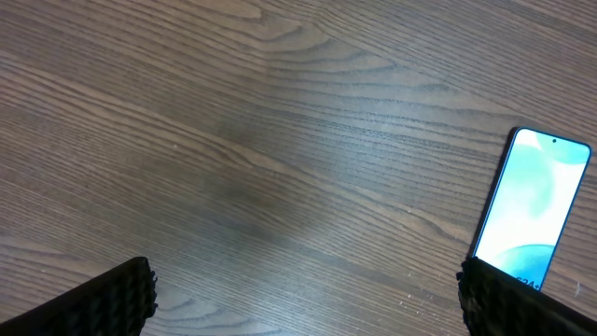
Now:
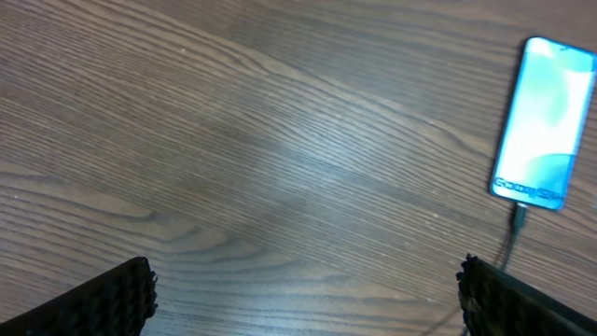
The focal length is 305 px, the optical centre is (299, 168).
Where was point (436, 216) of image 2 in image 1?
[409, 296]
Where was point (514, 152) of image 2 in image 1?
[492, 242]
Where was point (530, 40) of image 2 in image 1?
[518, 131]
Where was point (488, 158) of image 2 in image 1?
[466, 244]
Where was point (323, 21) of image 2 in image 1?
[306, 116]
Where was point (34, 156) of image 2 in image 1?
[55, 237]
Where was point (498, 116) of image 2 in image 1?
[479, 204]
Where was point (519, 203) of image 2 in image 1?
hidden
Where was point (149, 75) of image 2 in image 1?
[147, 168]
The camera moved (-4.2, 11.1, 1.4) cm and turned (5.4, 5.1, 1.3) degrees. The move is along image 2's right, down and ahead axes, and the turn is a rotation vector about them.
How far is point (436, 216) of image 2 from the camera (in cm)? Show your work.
In image 1: (409, 296)
Lens distortion: small
With the camera's turn undone = (409, 296) rotated by (-5.4, -5.1, -1.3) degrees = (387, 325)
Parallax in y = 325 - 216 = 109 px
Pixels from centre = 325 - 168 = 157 px
Depth = (focal length × move down - pixels from centre × move ahead) / parallax = (305 × 11.1 - 157 × 1.4) / 109 = (3385.5 - 219.8) / 109 = 3165.7 / 109 = 29.0 cm
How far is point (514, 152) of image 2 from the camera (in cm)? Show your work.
In image 1: (492, 242)
Lens distortion: small
With the camera's turn undone = (492, 242) rotated by (-5.4, -5.1, -1.3) degrees = (462, 265)
Parallax in y = 265 - 152 = 113 px
Pixels from centre = 265 - 168 = 97 px
Depth = (focal length × move down - pixels from centre × move ahead) / parallax = (305 × 11.1 - 97 × 1.4) / 113 = (3385.5 - 135.8) / 113 = 3249.7 / 113 = 28.8 cm
